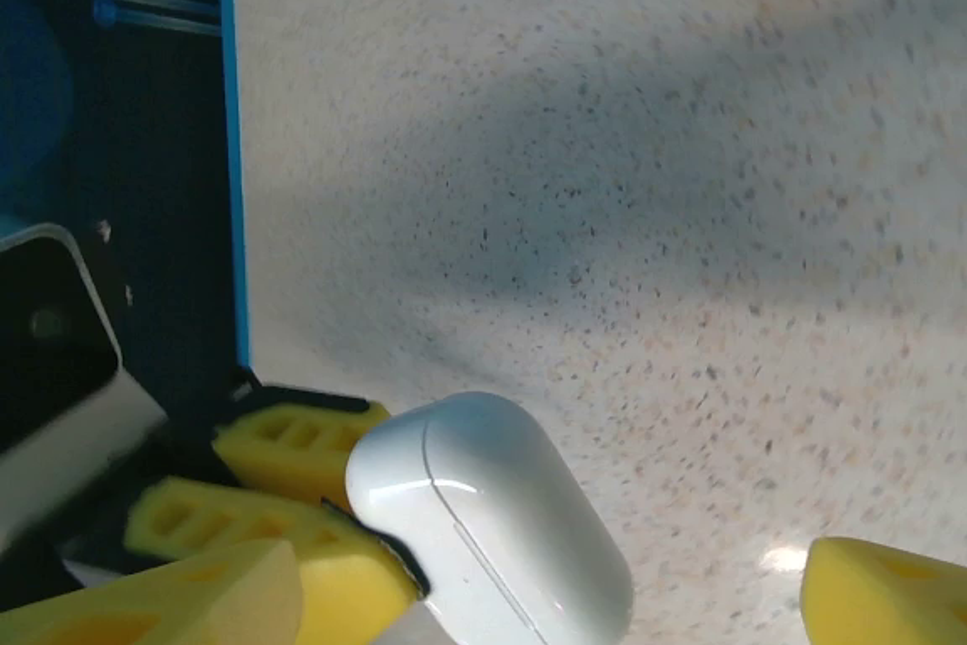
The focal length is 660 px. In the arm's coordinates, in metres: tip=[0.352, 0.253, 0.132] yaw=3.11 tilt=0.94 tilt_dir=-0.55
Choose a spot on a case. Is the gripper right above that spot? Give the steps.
Case: at (489, 529)
Where the gripper would land: (904, 440)
Gap right in the picture ≈ -0.022 m
Gap up in the picture ≈ -0.002 m
Picture right, in the arm's axes = (cos(yaw), sin(yaw)) = (cos(3.11), sin(3.11)) = (-1.000, 0.032)
Picture up, in the arm's axes = (-sin(yaw), cos(yaw)) = (-0.032, -1.000)
Move = gap right × picture right + gap up × picture up = -0.022 × (-1.000, 0.032) + (-0.002) × (-0.032, -1.000) = (0.022, 0.001) m
Target = tip + move = (0.352, 0.253) + (0.022, 0.001) = (0.374, 0.254) m
Distance to move = √(0.022² + 0.001²) = 0.022 m
Lined up (within 0.02 m)? 0.022 ≥ 0.02, so no
